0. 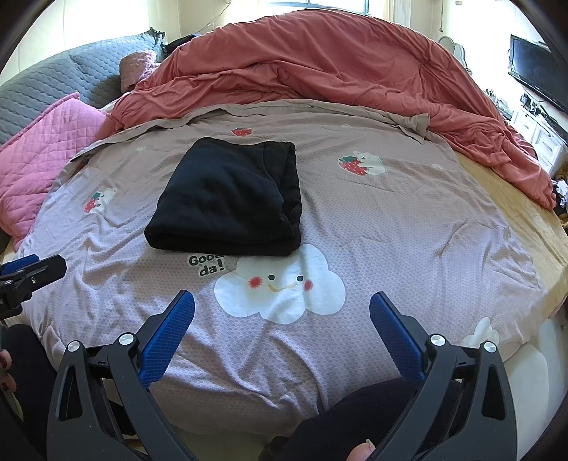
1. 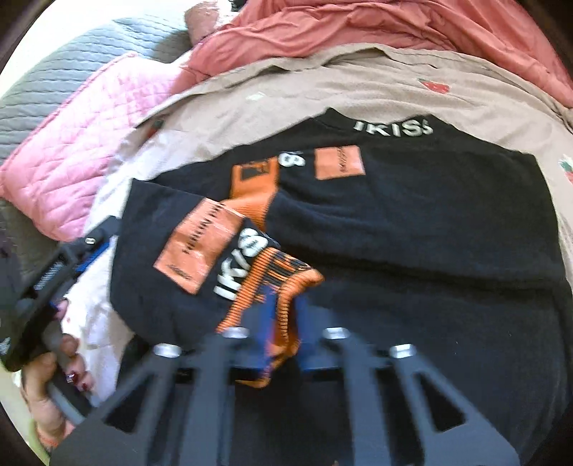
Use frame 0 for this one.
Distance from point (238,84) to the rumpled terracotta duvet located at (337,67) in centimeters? 34.4
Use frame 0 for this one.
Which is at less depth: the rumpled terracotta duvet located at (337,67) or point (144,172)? point (144,172)
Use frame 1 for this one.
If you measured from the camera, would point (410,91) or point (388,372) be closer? point (388,372)
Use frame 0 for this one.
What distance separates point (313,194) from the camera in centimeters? 34.2
